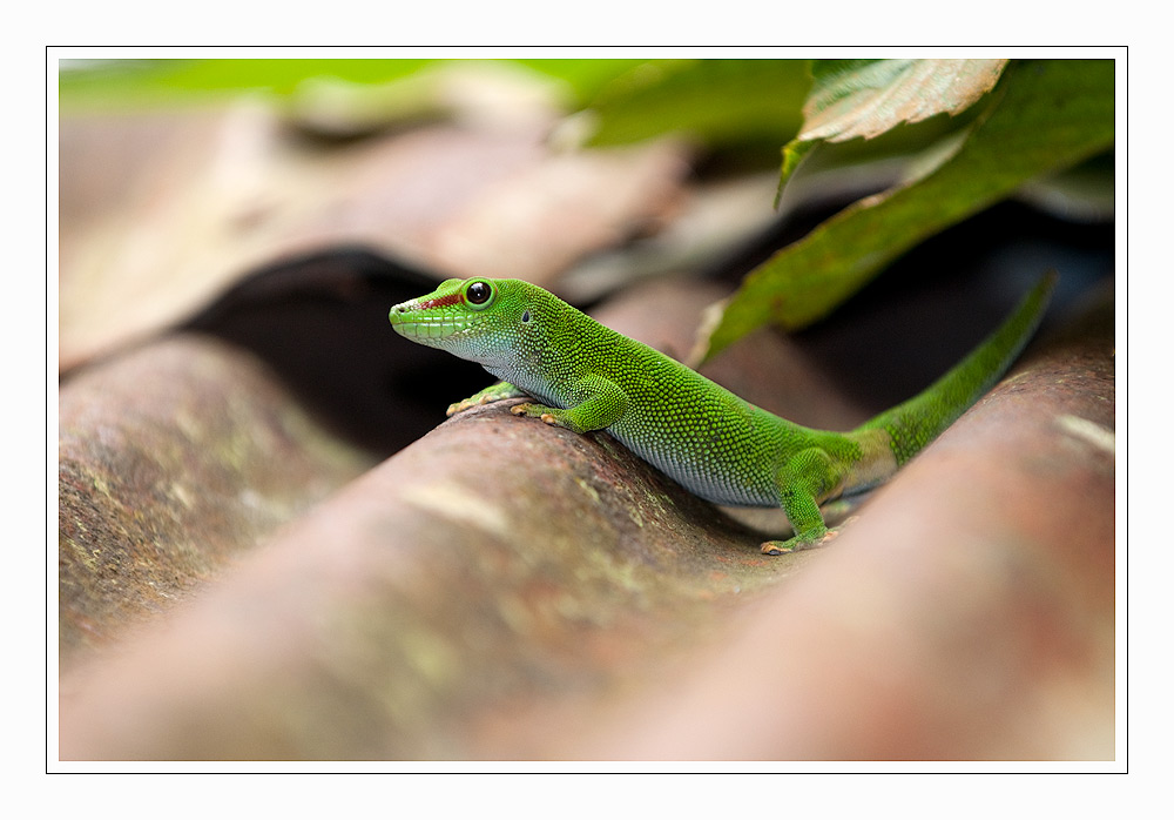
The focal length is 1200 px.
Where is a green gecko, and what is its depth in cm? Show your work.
Location: (689, 401)
Opposite edges: (393, 326), (938, 434)
Span in pixels = √((938 - 393)² + (434 - 326)²) = 556 px
Physical span ≈ 11.7 cm
Distance from the camera = focal length × physical span / span in pixels = 1200 × 11.7 / 556 = 25.3 cm
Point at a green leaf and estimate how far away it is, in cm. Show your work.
Location: (936, 201)
Opposite edges: (700, 345), (1112, 78)
Span in pixels = √((1112 - 700)² + (345 - 78)²) = 491 px
Physical span ≈ 10.2 cm
Distance from the camera = focal length × physical span / span in pixels = 1200 × 10.2 / 491 = 24.9 cm
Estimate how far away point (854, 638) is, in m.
0.162
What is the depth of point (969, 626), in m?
0.166
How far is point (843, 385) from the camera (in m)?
0.318
